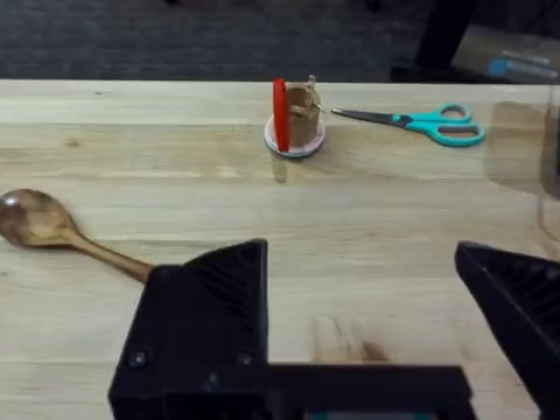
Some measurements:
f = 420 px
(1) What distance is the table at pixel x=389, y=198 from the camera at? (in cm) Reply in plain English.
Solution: About 53.1 centimetres from the camera.
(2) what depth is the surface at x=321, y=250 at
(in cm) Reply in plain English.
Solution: Around 49.0 centimetres.
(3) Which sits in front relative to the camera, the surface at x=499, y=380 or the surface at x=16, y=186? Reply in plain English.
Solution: Looks like the surface at x=499, y=380.
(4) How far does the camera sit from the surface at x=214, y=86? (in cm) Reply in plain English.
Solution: Approximately 62.2 centimetres.
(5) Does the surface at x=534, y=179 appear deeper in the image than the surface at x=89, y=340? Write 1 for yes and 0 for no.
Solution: 1
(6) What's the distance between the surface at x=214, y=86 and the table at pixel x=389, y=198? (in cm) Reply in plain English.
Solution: Just about 29.9 centimetres.
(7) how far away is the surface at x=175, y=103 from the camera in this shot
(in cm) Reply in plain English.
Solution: Approximately 60.2 centimetres.
